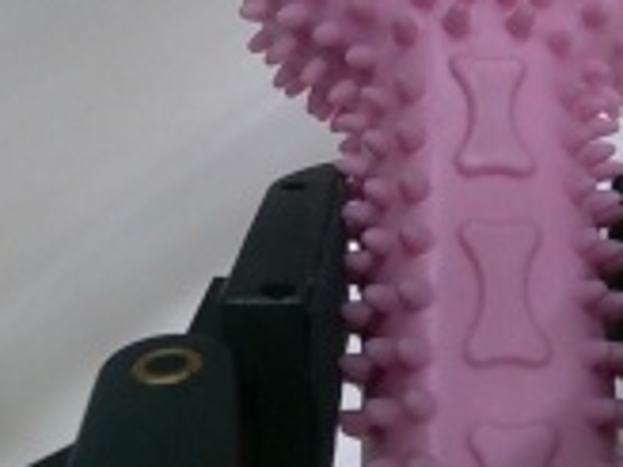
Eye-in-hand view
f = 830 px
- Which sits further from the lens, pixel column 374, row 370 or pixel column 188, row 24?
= pixel column 188, row 24
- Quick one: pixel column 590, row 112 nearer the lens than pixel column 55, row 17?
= yes
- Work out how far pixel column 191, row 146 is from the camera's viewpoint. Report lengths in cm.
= 25.9
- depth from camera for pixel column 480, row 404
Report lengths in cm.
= 7.6
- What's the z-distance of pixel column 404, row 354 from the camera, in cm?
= 7.8
